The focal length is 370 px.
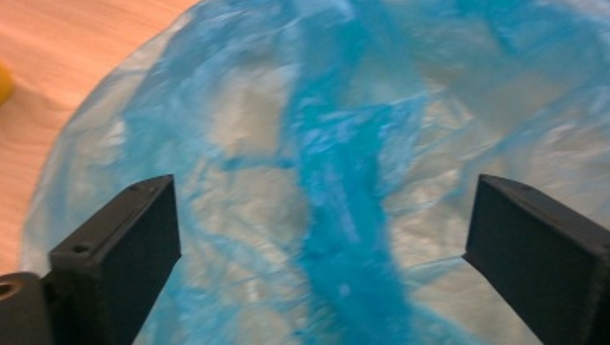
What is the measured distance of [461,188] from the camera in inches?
6.70

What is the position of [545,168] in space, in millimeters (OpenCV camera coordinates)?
(114, -2, 175)

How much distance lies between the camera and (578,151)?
7.02 inches

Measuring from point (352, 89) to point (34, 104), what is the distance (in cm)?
17.5

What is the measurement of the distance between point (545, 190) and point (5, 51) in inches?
12.22

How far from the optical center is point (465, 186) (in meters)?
0.171

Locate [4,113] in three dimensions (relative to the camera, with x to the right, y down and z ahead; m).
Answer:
(-0.166, -0.033, 0.193)

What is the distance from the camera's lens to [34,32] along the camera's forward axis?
0.735 ft

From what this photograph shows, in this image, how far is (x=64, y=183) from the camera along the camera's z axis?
0.554 feet

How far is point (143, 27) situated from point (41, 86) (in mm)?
69

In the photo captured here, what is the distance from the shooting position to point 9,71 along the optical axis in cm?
20.8

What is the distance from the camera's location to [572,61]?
194 mm

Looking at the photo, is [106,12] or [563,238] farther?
[106,12]

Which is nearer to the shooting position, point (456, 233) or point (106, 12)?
point (456, 233)

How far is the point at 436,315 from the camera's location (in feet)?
0.470

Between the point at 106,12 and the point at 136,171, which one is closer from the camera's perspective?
the point at 136,171

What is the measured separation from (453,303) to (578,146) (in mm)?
104
